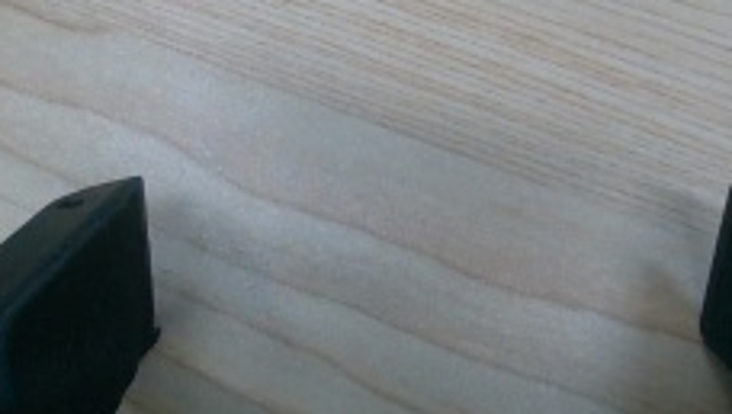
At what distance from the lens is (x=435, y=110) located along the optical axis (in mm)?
119

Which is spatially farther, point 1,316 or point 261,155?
point 261,155

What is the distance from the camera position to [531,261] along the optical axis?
10.7 centimetres

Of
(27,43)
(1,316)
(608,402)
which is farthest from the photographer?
(27,43)

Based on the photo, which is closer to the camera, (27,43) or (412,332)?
(412,332)

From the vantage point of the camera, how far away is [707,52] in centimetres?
12.5

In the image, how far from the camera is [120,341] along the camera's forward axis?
0.081m

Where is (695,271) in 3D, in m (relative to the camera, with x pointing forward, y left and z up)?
(0.107, -0.050, -0.010)

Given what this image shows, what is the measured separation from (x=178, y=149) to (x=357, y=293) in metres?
0.039

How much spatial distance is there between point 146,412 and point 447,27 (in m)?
0.082

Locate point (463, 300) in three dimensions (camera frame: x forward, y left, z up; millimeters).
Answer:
(105, -15, -14)

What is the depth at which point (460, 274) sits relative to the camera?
0.106m

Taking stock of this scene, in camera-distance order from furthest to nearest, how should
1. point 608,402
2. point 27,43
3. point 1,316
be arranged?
point 27,43 > point 608,402 > point 1,316

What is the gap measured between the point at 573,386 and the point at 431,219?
3.2cm

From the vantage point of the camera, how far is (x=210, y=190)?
0.369ft

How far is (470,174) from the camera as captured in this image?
114mm

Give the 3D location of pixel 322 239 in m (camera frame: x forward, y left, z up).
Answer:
(0.109, 0.007, -0.005)

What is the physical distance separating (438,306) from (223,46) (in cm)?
6.0

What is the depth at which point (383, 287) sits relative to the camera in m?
0.106

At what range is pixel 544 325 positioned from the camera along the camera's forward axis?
0.338 ft

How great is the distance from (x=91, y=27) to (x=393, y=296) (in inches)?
2.94
